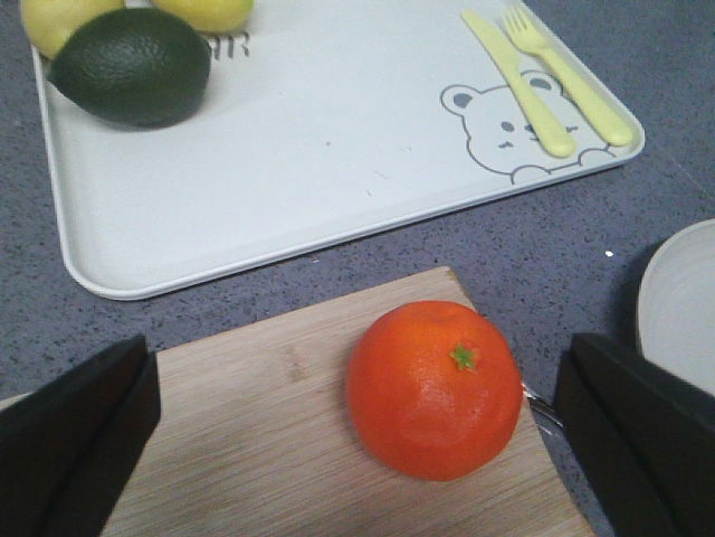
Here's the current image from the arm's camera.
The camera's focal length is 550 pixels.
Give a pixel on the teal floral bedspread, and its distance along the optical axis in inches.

The camera can't see the teal floral bedspread from here.

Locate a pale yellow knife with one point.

(515, 81)

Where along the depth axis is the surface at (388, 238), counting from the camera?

around 12.7 inches

